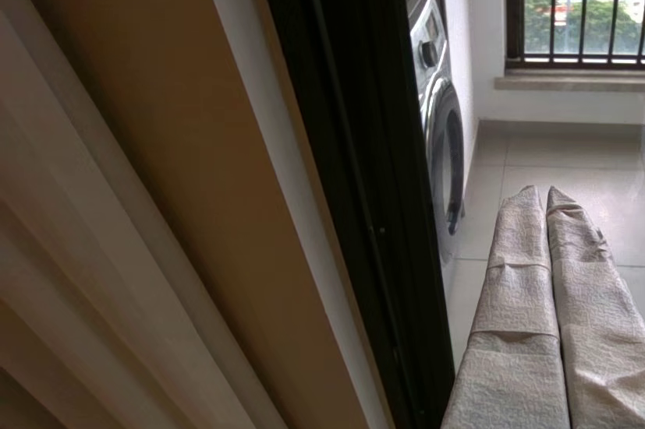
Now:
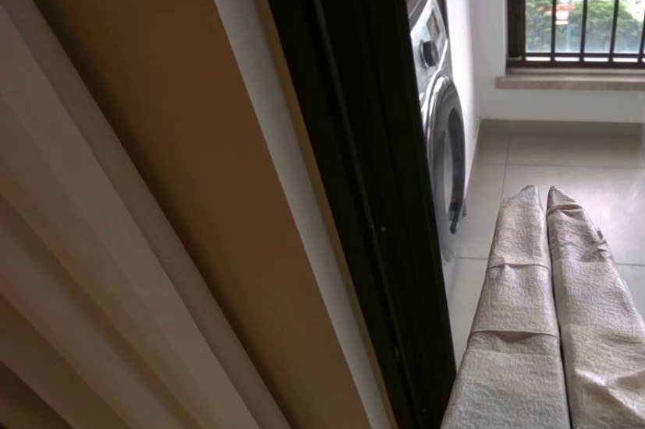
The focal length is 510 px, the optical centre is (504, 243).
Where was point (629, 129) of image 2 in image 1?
[628, 131]
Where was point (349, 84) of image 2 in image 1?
[348, 85]
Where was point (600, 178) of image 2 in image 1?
[598, 180]
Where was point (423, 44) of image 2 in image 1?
[422, 45]
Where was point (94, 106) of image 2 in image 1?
[92, 106]
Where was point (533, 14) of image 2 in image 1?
[531, 15]
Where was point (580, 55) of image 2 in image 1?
[579, 56]
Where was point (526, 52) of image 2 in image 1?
[524, 53]
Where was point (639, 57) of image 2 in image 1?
[638, 58]
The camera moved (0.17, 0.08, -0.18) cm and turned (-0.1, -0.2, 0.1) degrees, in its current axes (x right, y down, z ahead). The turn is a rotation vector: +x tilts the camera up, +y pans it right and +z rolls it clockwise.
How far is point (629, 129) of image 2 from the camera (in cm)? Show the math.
Same point in image 1: (628, 131)
Lens distortion: small
Corrected for the turn = (628, 131) rotated by (0.1, 0.2, -0.1) degrees = (630, 130)
Parallax in x = 630 - 629 = 1 px, too small to triangulate
Estimated depth ≈ 218.8 cm
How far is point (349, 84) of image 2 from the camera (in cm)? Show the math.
Same point in image 1: (348, 85)
Lens distortion: small
Corrected for the turn = (348, 85) rotated by (0.1, 0.2, -0.1) degrees = (350, 84)
Parallax in x = 350 - 349 = 1 px, too small to triangulate
Estimated depth ≈ 60.9 cm
